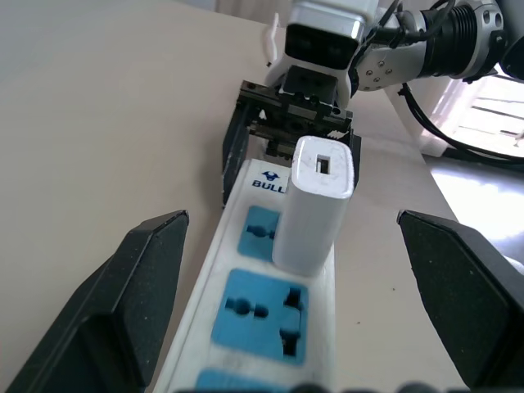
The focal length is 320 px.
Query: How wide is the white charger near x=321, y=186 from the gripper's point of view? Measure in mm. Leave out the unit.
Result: 22
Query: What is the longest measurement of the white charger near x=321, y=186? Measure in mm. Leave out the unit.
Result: 59
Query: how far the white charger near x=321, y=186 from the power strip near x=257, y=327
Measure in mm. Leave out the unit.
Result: 56
